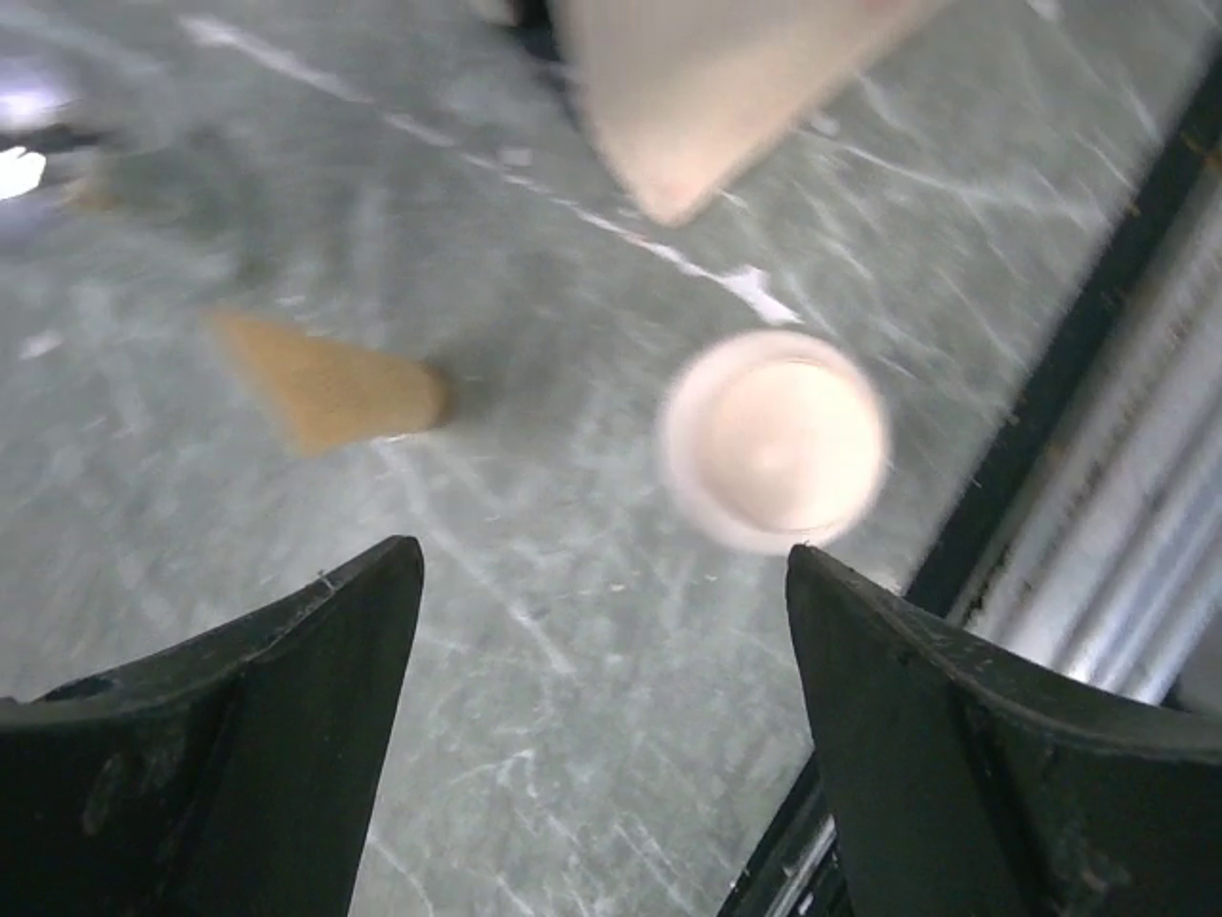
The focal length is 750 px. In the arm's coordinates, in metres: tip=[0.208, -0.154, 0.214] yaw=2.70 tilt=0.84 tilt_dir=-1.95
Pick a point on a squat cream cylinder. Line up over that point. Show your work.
Squat cream cylinder: at (776, 440)
Going straight down, the gripper lands at: (649, 489)
Gap right in the image ~ 0.038 m
Gap up in the image ~ 0.023 m
Image right, in the arm's axes = (cos(yaw), sin(yaw)) = (cos(2.70), sin(2.70)) = (-0.904, 0.427)
Image up, in the arm's axes = (-sin(yaw), cos(yaw)) = (-0.427, -0.904)
Move = gap right * image right + gap up * image up = 0.038 * (-0.904, 0.427) + 0.023 * (-0.427, -0.904) = (-0.044, -0.005) m
Target = tip + move = (0.208, -0.154) + (-0.044, -0.005) = (0.164, -0.159) m
Distance to move = sqrt((-0.044)**2 + (-0.005)**2) = 0.044 m
Already lined up (within 0.02 m)? 0.044 >= 0.02, so no
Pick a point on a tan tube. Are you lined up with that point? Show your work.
Tan tube: at (325, 381)
Going straight down, the gripper lands at: (649, 489)
Gap right in the image ~ -0.106 m
Gap up in the image ~ 0.043 m
Image right, in the arm's axes = (cos(yaw), sin(yaw)) = (cos(2.70), sin(2.70)) = (-0.904, 0.427)
Image up, in the arm's axes = (-sin(yaw), cos(yaw)) = (-0.427, -0.904)
Move = gap right * image right + gap up * image up = -0.106 * (-0.904, 0.427) + 0.043 * (-0.427, -0.904) = (0.077, -0.084) m
Target = tip + move = (0.208, -0.154) + (0.077, -0.084) = (0.285, -0.238) m
Distance to move = sqrt(0.077**2 + (-0.084)**2) = 0.114 m
Lined up (within 0.02 m)? 0.114 >= 0.02, so no
